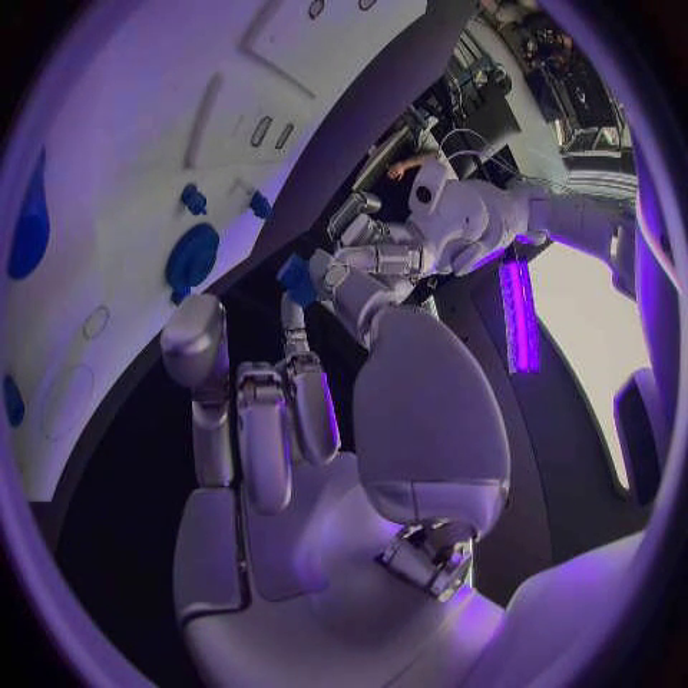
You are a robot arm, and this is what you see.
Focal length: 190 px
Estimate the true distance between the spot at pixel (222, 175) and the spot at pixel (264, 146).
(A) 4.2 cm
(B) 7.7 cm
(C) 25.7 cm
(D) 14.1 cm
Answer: (A) 4.2 cm
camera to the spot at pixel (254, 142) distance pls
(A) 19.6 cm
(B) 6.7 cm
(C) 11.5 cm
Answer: (C) 11.5 cm
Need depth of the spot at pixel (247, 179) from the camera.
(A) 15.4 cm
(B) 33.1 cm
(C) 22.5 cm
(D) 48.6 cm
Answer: (A) 15.4 cm
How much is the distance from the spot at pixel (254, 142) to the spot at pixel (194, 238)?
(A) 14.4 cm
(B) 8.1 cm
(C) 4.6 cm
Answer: (B) 8.1 cm
